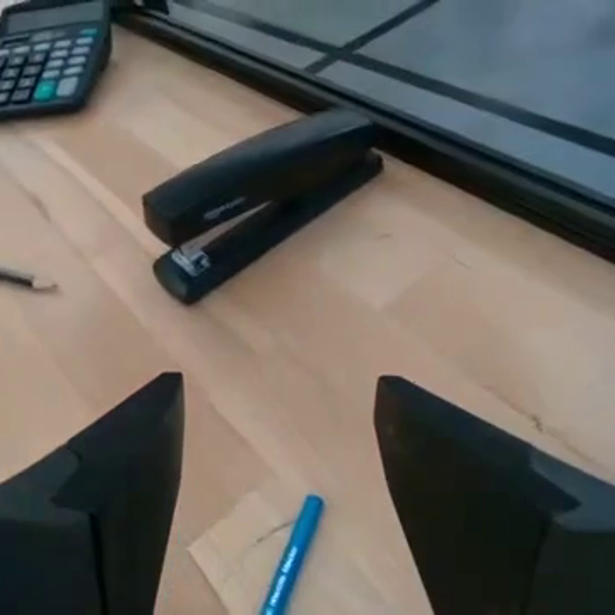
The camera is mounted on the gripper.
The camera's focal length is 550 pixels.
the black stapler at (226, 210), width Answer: 6 centimeters
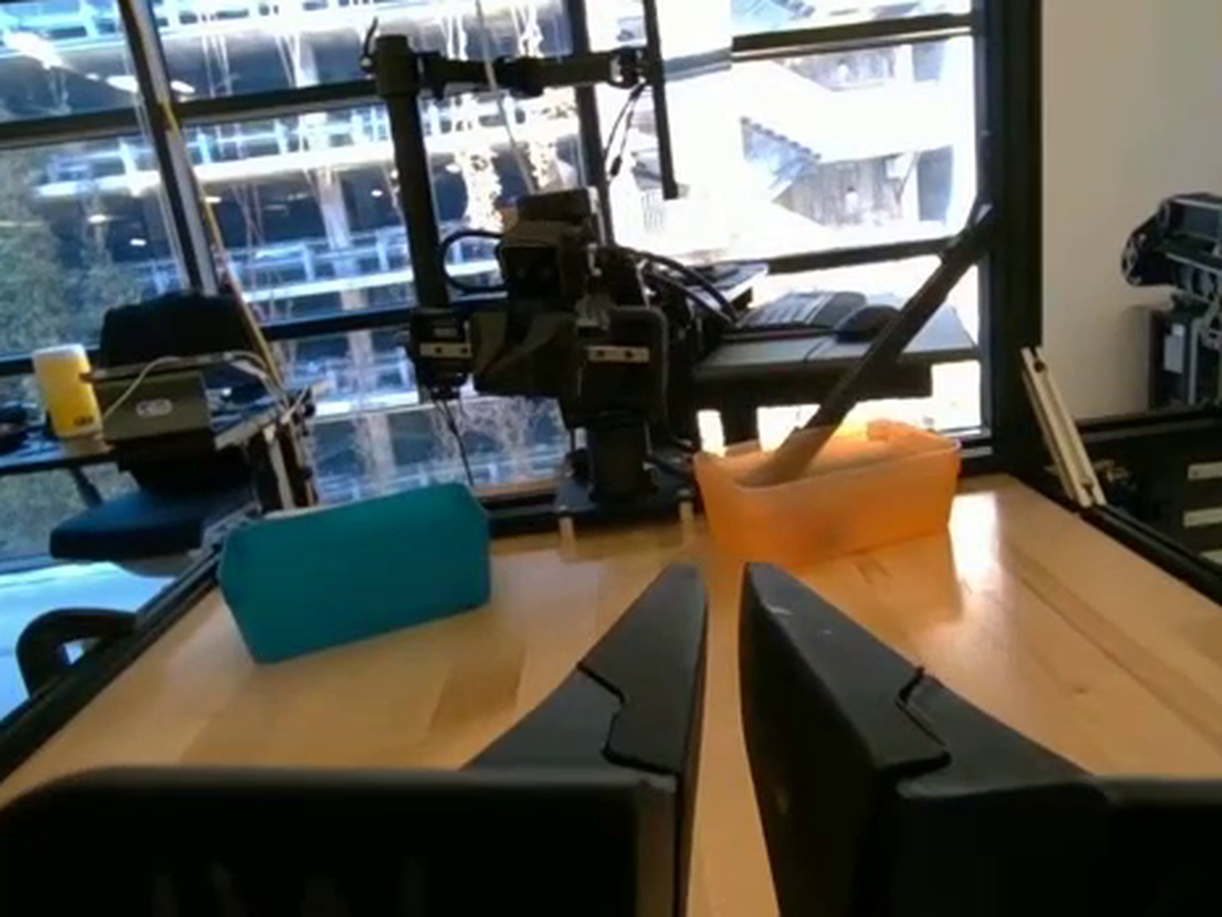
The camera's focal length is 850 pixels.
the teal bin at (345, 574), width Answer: 10 centimeters
